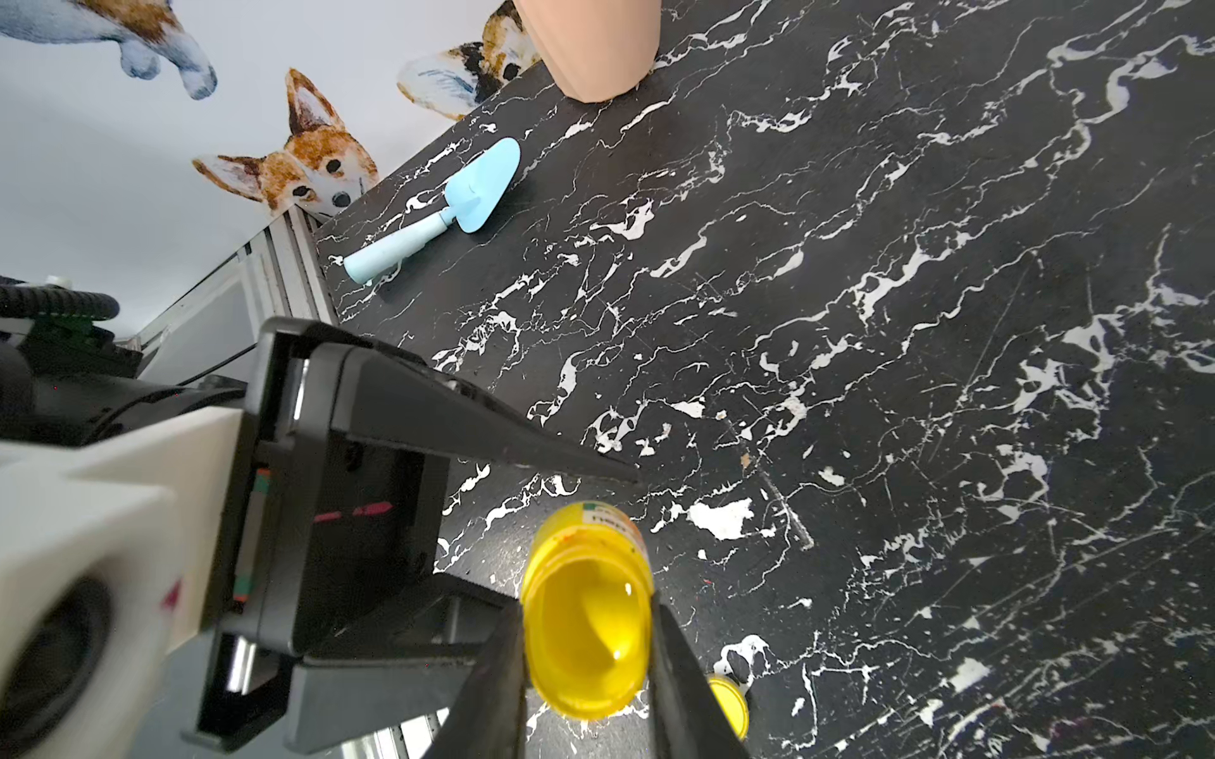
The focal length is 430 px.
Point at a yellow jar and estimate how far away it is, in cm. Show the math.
Position in the image: (588, 578)
Opposite edges: (523, 607), (650, 614)
Apparent span = sqrt((650 - 523)^2 + (614 - 607)^2) = 127 px
Actual span: about 2.7 cm
Depth = focal length * actual span / apparent span = 430 * 2.7 / 127 = 9.1 cm
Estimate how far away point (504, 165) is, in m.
0.40
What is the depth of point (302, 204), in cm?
50.3
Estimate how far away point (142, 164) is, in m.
0.41
